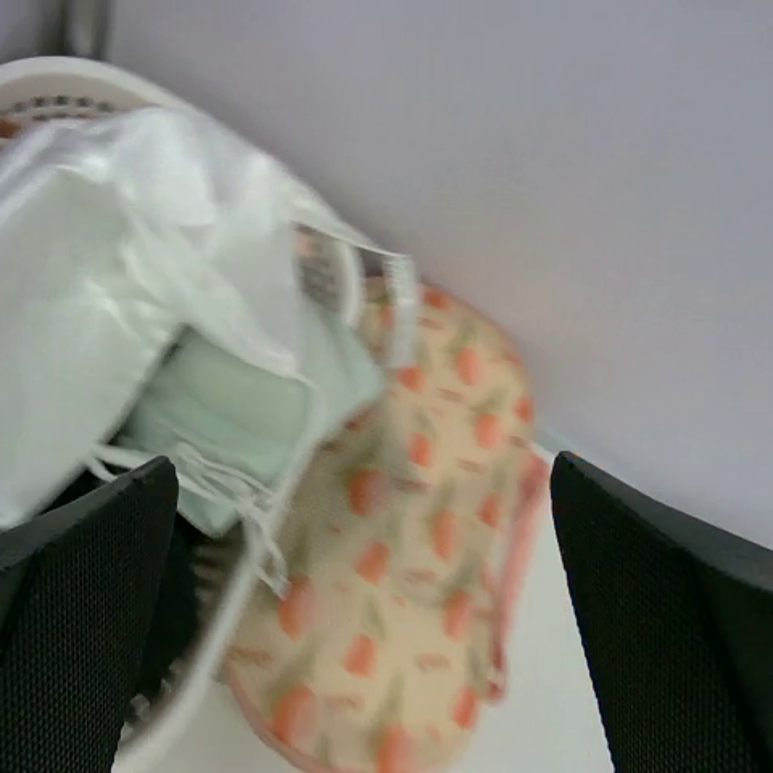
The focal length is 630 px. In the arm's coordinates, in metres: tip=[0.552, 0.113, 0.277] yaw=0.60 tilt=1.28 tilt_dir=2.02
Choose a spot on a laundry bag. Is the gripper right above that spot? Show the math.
Laundry bag: at (361, 672)
Going straight down, the gripper lands at: (189, 551)
Gap right in the picture ≈ 0.095 m
Gap up in the picture ≈ -0.058 m
Picture right, in the arm's axes = (cos(yaw), sin(yaw)) = (cos(0.60), sin(0.60)) = (0.825, 0.565)
Picture up, in the arm's axes = (-sin(yaw), cos(yaw)) = (-0.565, 0.825)
Move = gap right × picture right + gap up × picture up = 0.095 × (0.825, 0.565) + (-0.058) × (-0.565, 0.825) = (0.111, 0.006) m
Goal = tip + move = (0.552, 0.113) + (0.111, 0.006) = (0.663, 0.119) m
Distance to move = √(0.111² + 0.006²) = 0.111 m
Lined up (within 0.02 m)? 0.111 ≥ 0.02, so no
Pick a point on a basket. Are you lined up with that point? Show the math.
Basket: at (24, 92)
Going straight down, the gripper lands at: (189, 551)
Gap right in the picture ≈ -0.110 m
Gap up in the picture ≈ 0.217 m
Picture right, in the arm's axes = (cos(yaw), sin(yaw)) = (cos(0.60), sin(0.60)) = (0.825, 0.565)
Picture up, in the arm's axes = (-sin(yaw), cos(yaw)) = (-0.565, 0.825)
Move = gap right × picture right + gap up × picture up = -0.110 × (0.825, 0.565) + 0.217 × (-0.565, 0.825) = (-0.213, 0.117) m
Goal = tip + move = (0.552, 0.113) + (-0.213, 0.117) = (0.339, 0.230) m
Distance to move = √((-0.213)² + 0.117²) = 0.243 m
Lined up (within 0.02 m)? 0.243 ≥ 0.02, so no
